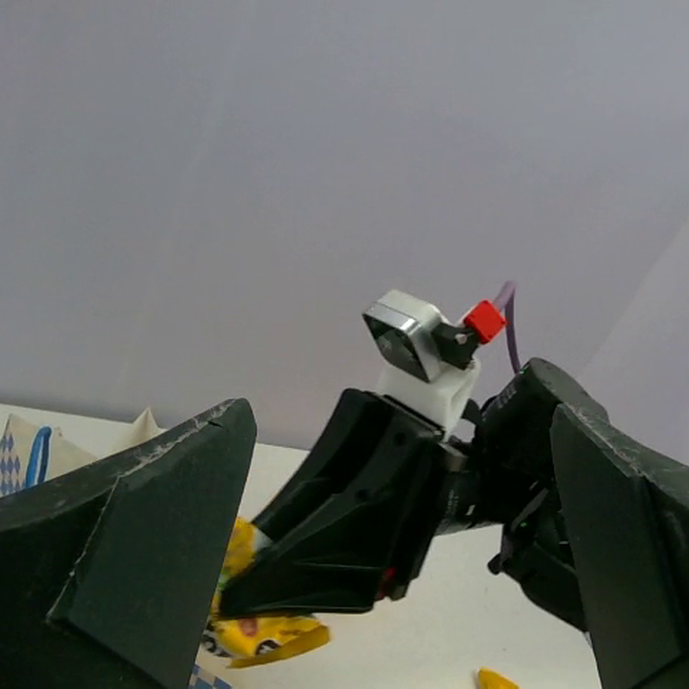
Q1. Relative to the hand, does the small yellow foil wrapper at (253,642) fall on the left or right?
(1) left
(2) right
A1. (1) left

